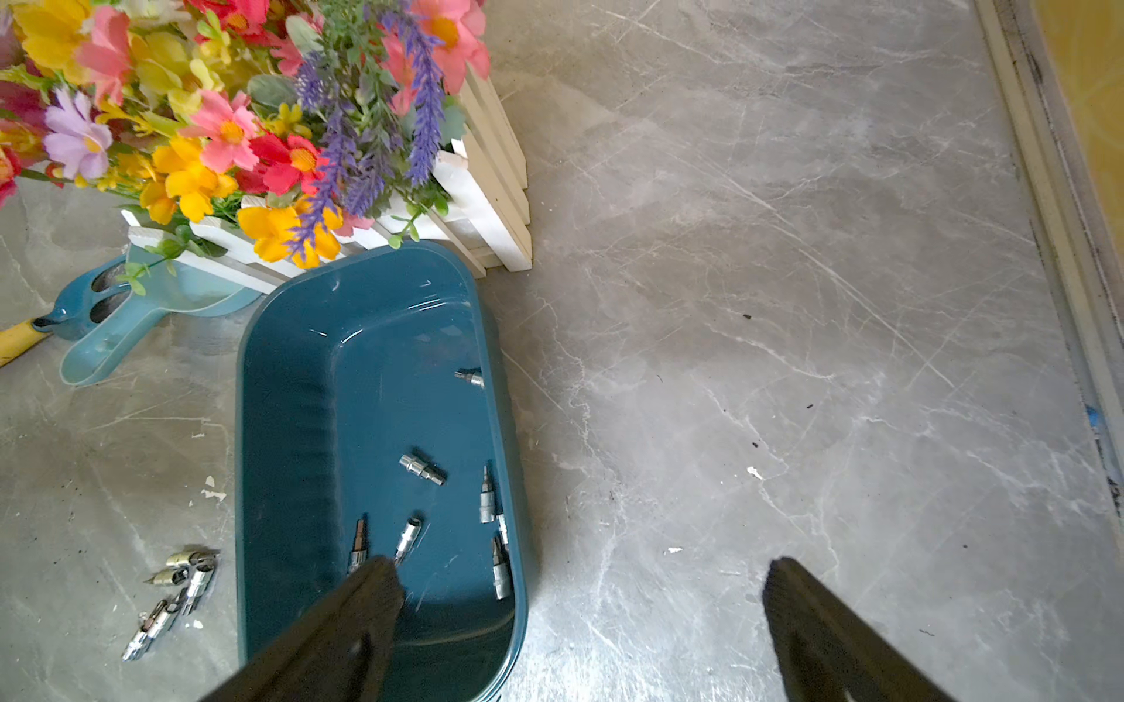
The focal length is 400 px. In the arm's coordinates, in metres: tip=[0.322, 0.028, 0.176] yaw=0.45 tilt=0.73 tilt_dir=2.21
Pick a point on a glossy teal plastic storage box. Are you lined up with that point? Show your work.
Glossy teal plastic storage box: at (360, 340)
Spot straight below the gripper: (621, 504)
Offset right in the image ≈ -0.203 m
Offset up in the image ≈ 0.111 m
Image right, in the arm's axes = (cos(yaw), sin(yaw)) = (cos(0.45), sin(0.45)) = (0.900, 0.435)
Image up, in the arm's axes = (-sin(yaw), cos(yaw)) = (-0.435, 0.900)
Move = offset right × image right + offset up × image up = -0.203 × (0.900, 0.435) + 0.111 × (-0.435, 0.900) = (-0.231, 0.012) m
New position = tip + move = (0.322, 0.028) + (-0.231, 0.012) = (0.091, 0.040) m
Distance to move = √((-0.231)² + 0.012²) = 0.231 m
Lined up (within 0.02 m)? 0.231 ≥ 0.02, so no
